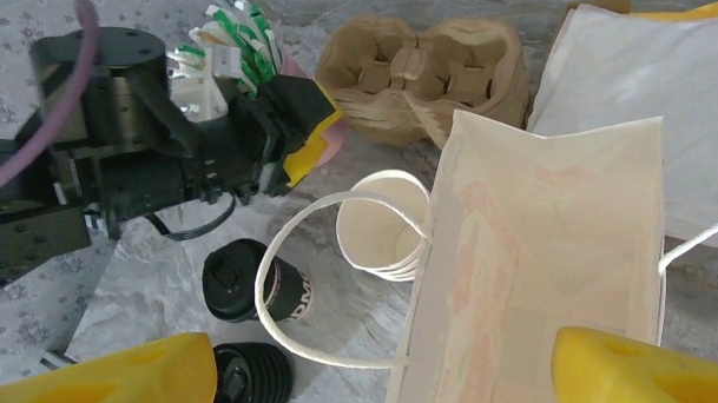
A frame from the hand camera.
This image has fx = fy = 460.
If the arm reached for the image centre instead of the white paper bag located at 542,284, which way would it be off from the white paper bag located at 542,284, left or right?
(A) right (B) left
B
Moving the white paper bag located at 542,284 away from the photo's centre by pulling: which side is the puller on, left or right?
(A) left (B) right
B
